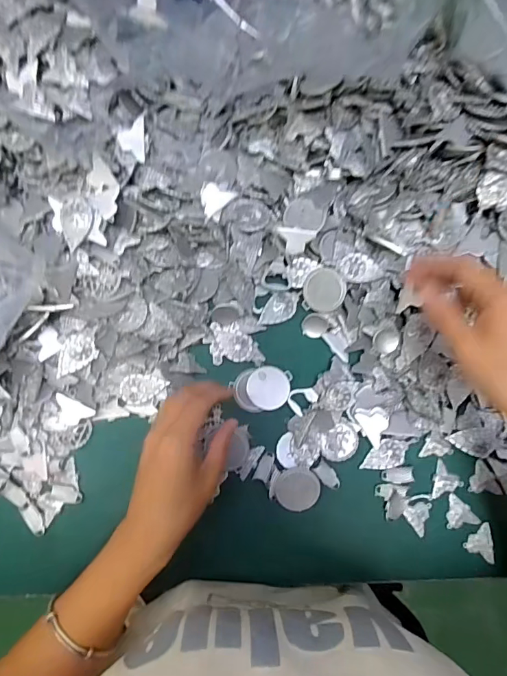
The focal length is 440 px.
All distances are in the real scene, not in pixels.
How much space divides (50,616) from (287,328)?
313 millimetres

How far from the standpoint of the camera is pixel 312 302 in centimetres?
42.8

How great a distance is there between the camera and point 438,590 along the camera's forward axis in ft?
3.27

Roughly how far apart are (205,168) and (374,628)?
1.291 ft

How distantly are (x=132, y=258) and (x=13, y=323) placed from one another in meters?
0.12

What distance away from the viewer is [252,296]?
1.410 ft

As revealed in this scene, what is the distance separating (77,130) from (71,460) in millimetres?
294

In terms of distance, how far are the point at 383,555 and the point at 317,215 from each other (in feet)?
1.05

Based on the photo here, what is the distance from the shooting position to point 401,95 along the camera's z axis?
437mm

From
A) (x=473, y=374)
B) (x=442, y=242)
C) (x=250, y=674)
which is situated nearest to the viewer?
(x=250, y=674)

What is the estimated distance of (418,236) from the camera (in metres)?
0.43

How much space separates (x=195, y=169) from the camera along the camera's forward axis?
1.405ft

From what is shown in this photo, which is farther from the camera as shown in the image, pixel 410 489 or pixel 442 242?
pixel 442 242

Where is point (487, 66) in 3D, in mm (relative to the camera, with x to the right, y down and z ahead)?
(204, -231, 421)

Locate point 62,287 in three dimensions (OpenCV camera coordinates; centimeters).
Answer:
(-16.8, -4.1, 39.9)

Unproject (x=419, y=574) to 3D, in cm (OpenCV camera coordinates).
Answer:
(15.2, 21.6, 37.4)

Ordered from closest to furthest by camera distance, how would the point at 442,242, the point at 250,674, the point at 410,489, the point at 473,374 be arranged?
the point at 250,674
the point at 473,374
the point at 410,489
the point at 442,242

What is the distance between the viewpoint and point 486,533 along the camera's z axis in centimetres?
38.2

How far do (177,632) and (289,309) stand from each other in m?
0.29

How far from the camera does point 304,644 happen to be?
8.55 inches

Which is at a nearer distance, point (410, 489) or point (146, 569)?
point (146, 569)

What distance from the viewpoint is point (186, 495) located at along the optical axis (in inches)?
12.01

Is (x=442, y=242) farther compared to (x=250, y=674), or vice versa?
(x=442, y=242)
